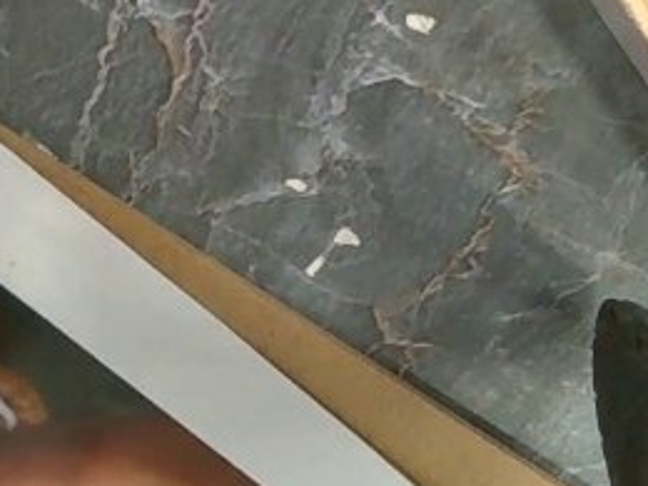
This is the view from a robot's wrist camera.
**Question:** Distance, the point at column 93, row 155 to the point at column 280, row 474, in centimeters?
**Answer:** Around 5.5 cm.

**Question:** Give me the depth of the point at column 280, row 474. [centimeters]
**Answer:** Around 16.2 cm.

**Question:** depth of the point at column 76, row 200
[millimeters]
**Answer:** Around 147 mm.

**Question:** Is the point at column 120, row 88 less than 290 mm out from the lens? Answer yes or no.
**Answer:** Yes.

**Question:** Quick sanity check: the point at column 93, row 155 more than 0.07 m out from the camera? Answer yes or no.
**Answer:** Yes.

